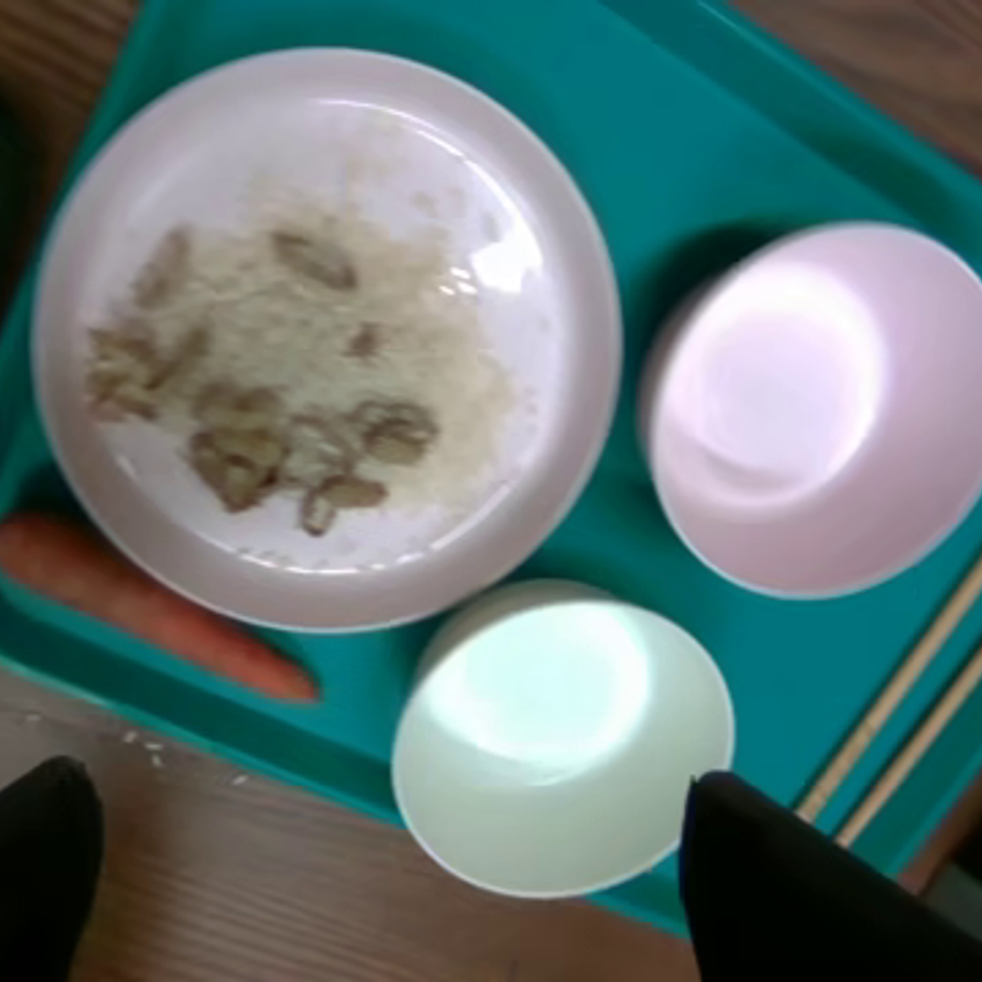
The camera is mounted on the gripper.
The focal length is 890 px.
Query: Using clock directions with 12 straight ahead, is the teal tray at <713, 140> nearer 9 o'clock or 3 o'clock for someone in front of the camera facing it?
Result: 9 o'clock
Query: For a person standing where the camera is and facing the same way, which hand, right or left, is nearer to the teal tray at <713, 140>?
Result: right
